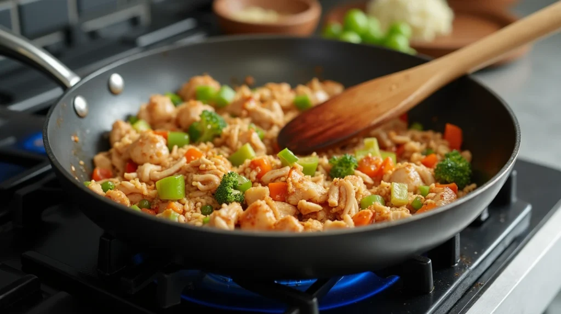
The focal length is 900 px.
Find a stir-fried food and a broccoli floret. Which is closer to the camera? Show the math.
Stir-fried food: pixel (264, 179), depth ≈ 51.9 cm
Broccoli floret: pixel (207, 127), depth ≈ 58.0 cm
Compare the depths: 51.9 < 58.0
Closer to the camera: stir-fried food
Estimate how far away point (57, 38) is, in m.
0.749
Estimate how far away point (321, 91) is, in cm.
64.0
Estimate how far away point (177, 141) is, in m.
0.579
